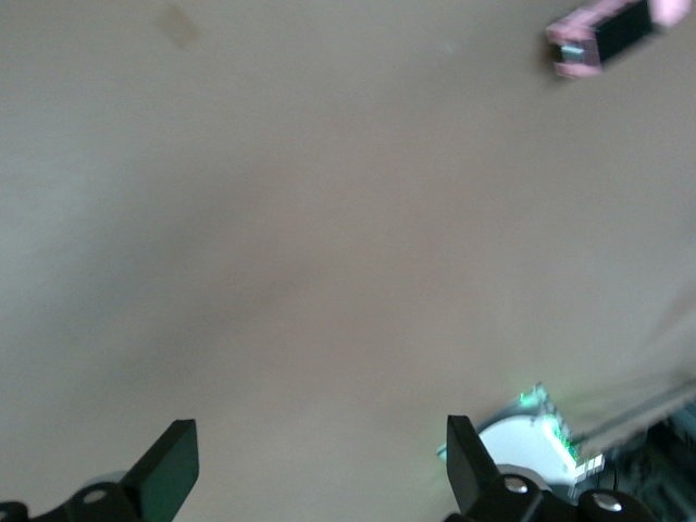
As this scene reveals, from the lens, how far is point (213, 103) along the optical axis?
0.382 metres

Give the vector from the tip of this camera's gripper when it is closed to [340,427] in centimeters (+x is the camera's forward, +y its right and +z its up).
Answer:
(43.1, -0.4, -16.7)

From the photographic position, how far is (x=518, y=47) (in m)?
0.416

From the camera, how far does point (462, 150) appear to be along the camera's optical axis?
0.452 meters

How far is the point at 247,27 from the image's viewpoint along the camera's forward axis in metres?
0.361

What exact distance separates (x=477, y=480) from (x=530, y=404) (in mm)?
625

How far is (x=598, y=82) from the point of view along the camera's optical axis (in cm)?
45.0

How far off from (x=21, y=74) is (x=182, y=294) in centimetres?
23.6

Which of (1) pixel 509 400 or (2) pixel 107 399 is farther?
(1) pixel 509 400

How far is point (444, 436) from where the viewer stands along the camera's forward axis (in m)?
0.652

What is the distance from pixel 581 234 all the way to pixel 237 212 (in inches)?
16.69

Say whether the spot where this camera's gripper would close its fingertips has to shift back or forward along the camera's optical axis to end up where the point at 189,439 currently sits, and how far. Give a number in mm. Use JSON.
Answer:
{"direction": "back", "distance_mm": 19}

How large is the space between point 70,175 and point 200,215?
0.387 ft

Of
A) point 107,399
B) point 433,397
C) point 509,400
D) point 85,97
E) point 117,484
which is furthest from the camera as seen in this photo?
point 509,400

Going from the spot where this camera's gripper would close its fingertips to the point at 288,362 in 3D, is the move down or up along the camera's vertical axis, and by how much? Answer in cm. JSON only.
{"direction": "down", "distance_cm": 5.9}

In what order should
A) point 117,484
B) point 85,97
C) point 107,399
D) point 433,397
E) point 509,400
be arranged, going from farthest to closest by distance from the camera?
point 509,400 → point 433,397 → point 107,399 → point 85,97 → point 117,484

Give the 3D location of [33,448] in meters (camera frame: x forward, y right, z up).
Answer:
(0.501, -0.381, -0.219)

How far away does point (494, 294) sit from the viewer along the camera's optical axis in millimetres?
548

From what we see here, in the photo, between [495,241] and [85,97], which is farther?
[495,241]

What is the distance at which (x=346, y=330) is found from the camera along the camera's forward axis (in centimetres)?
52.3

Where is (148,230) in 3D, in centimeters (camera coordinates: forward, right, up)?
(41.9, -20.3, 3.6)

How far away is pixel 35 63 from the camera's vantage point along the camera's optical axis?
34.1cm

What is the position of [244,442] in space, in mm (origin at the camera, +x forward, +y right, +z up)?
(569, -145, -239)

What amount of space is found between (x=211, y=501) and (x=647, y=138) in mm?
749

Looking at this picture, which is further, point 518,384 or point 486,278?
point 518,384

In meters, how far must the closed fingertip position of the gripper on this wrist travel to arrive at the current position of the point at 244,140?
0.312

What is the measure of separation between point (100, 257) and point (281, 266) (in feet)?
0.593
